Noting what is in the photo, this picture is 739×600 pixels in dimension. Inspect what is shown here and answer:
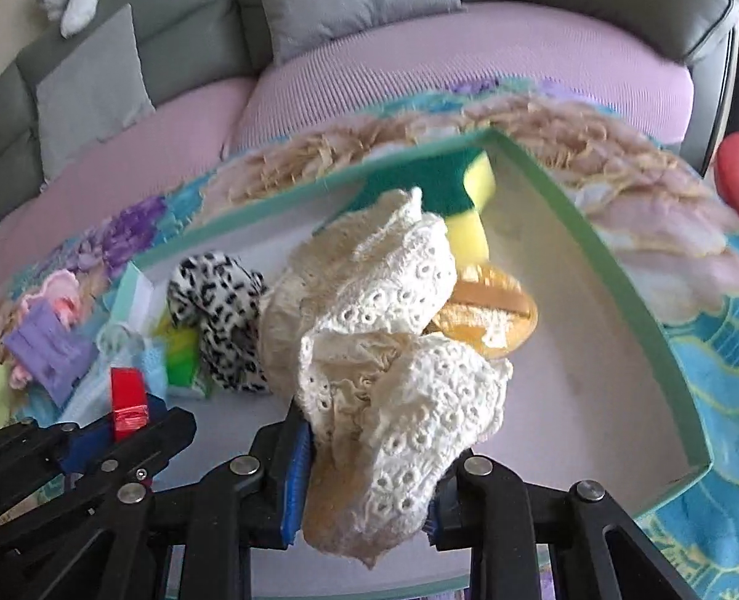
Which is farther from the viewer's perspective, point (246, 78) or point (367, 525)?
point (246, 78)

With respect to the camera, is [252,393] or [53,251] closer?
[252,393]

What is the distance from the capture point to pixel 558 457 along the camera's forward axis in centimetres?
13.0

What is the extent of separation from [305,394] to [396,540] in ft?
0.148

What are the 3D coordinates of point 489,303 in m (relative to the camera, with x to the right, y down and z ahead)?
(0.048, 0.001, 0.148)

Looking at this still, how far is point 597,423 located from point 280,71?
2.357ft

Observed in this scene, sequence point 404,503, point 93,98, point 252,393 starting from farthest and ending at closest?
point 93,98 > point 252,393 > point 404,503

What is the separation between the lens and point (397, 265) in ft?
0.331

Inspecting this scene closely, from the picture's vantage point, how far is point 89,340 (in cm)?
25.9

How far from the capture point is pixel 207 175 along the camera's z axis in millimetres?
377

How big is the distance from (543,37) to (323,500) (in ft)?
2.076

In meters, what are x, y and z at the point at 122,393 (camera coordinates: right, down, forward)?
(-0.103, 0.040, 0.131)

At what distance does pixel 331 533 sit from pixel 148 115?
0.923 m

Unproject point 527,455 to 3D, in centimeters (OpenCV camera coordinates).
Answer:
(6.4, 6.3, 13.5)

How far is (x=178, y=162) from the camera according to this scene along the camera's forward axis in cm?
47.8

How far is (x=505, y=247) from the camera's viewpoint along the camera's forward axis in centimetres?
19.7

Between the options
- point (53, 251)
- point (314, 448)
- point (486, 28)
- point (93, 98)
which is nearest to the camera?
point (314, 448)

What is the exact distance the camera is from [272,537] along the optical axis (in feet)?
0.209

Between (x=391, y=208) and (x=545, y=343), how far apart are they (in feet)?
0.323

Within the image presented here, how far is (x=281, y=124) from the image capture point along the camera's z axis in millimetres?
440

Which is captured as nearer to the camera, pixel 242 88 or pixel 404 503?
pixel 404 503

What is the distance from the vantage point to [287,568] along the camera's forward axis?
133 millimetres

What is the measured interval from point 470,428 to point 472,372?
0.014 m
